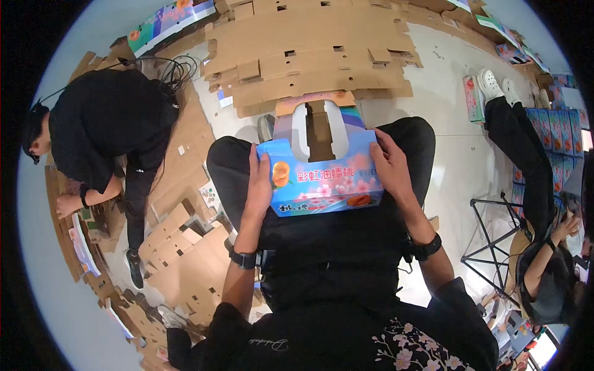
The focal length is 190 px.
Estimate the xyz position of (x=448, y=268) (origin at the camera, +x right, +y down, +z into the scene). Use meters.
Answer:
(0.304, 0.156, 0.306)

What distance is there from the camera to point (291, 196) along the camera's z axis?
0.386 metres

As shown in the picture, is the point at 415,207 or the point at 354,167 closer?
the point at 415,207

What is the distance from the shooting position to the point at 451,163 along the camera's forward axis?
2.354 feet

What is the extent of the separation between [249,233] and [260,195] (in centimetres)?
7.9

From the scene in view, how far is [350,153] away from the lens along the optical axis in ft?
1.238

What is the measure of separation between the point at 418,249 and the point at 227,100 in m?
0.795

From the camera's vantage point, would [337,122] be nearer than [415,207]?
No

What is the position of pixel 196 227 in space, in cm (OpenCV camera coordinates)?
(-50.5, 14.3, 75.3)

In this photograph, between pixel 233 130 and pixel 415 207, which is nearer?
pixel 415 207

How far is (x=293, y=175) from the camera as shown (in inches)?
15.21

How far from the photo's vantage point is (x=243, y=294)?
35.1 cm

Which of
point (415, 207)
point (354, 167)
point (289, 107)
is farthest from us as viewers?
point (289, 107)

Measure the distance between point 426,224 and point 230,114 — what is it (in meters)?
0.751

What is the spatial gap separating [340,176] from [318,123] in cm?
32.8

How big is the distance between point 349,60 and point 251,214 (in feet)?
1.962

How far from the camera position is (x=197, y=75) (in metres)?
0.615

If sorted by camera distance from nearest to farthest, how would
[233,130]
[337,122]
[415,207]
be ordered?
1. [415,207]
2. [337,122]
3. [233,130]

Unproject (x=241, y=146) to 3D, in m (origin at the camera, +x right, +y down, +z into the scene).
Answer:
(-0.180, -0.135, 0.481)

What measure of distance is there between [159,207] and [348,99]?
38.01 inches

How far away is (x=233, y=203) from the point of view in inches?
19.09

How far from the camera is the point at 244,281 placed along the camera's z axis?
14.01 inches

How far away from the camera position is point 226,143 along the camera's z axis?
489 mm
